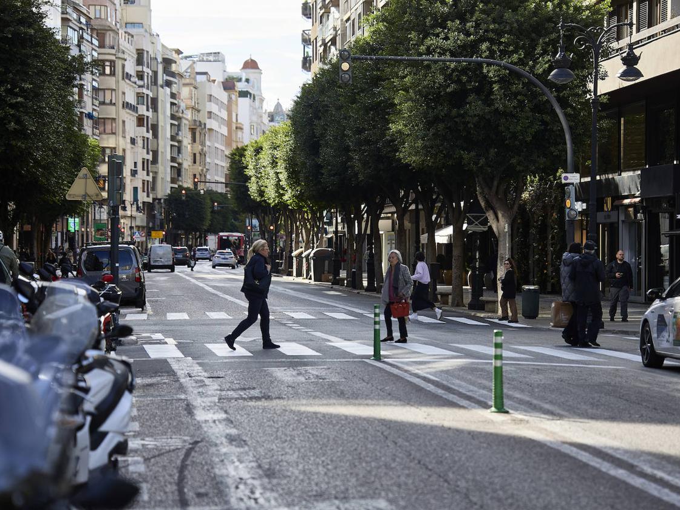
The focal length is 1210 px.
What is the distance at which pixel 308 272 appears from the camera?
7344 centimetres

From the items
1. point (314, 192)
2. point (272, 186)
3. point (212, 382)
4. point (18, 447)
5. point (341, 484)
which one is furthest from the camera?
point (272, 186)

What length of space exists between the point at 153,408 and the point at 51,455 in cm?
773

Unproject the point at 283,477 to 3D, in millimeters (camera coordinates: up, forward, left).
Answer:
(-1442, 7853, 364)

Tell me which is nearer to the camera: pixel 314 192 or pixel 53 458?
pixel 53 458

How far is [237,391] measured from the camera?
1302cm

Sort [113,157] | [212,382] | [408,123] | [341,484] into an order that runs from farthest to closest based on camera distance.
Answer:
[408,123], [113,157], [212,382], [341,484]

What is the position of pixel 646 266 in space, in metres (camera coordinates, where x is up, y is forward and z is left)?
(-0.36, 38.59, -9.76)

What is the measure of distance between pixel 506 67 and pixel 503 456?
20.3 meters

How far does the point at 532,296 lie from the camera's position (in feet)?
105

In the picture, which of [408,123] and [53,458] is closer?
[53,458]

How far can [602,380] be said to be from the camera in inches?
570

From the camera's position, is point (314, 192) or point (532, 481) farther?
point (314, 192)

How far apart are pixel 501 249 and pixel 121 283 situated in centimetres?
1071

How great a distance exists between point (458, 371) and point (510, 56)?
19382 mm

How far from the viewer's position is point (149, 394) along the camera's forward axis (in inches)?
500

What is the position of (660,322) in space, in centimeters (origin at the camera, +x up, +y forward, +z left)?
(-93, 1664, -441)

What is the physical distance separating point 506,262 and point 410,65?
7852 mm

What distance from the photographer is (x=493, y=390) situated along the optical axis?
11.8m

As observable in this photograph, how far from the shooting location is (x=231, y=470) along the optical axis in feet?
26.6

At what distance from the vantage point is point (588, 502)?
7018 mm

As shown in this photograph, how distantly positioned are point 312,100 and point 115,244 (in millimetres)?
35304

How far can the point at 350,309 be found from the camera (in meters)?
35.2
